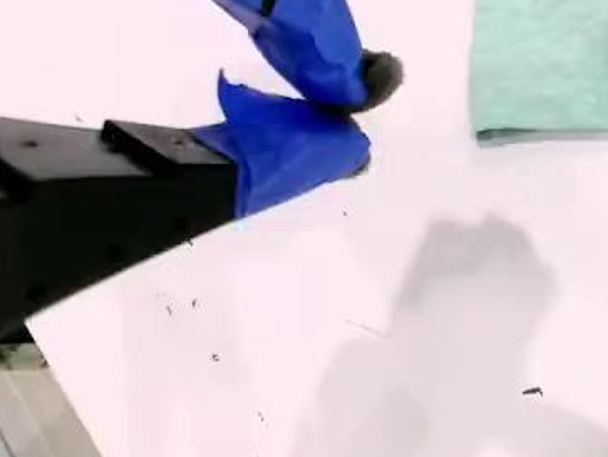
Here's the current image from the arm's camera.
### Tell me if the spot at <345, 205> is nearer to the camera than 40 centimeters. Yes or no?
yes

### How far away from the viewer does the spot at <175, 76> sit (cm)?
Its depth is about 25.0 centimeters.

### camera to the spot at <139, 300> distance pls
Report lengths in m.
0.263 meters from the camera.

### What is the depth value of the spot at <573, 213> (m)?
Estimated at 0.146 meters.

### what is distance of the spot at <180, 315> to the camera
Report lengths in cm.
Somewhere near 24.6 centimeters.

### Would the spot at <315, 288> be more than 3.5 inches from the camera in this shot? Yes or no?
yes

